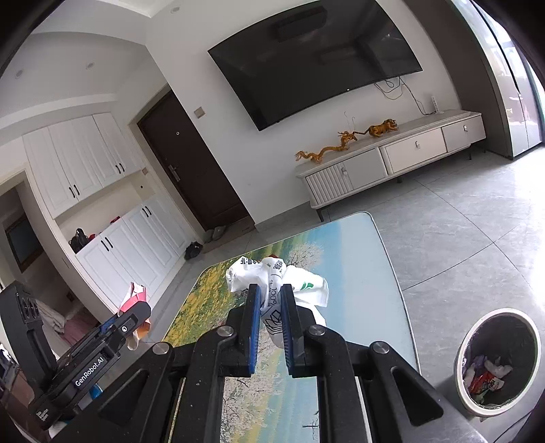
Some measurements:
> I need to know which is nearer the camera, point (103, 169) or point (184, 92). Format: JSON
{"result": "point (184, 92)"}
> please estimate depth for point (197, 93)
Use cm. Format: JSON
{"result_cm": 145}
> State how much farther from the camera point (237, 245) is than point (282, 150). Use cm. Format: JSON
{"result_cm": 47}
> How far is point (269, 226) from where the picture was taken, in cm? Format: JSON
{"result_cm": 201}
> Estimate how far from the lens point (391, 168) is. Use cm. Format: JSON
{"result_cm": 129}
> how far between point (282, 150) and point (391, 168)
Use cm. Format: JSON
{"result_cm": 88}
